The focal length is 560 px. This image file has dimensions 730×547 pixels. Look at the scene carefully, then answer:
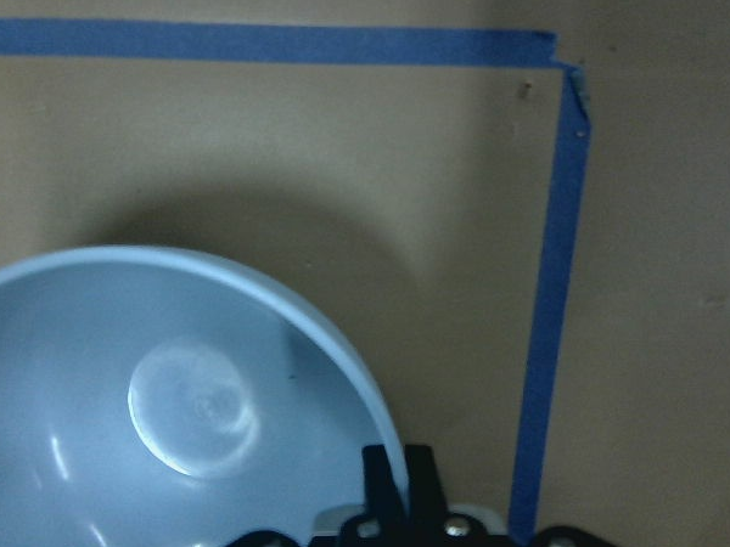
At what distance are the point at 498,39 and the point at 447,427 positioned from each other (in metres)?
0.12

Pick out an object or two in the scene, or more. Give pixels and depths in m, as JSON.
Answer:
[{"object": "blue bowl", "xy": [151, 405], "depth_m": 0.181}]

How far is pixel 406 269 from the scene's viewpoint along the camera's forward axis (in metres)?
0.18

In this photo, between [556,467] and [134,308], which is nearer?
[134,308]

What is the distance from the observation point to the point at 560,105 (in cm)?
16.3

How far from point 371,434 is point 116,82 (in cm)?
12.6

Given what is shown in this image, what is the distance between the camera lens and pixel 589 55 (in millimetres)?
159

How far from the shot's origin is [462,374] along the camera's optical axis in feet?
0.61

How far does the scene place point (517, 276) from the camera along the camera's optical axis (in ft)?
0.58

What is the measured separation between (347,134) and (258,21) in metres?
0.04

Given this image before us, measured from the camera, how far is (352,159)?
0.552 ft

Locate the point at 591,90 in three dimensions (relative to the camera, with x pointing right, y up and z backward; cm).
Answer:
(6.5, 5.3, -16.2)

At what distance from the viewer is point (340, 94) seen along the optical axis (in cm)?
16.3

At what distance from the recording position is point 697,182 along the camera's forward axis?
169 mm

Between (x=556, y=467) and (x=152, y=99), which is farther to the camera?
(x=556, y=467)

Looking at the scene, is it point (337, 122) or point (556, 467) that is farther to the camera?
point (556, 467)

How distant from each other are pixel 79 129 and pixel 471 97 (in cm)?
11.6

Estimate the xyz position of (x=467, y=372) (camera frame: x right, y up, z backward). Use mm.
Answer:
(34, -33, -187)
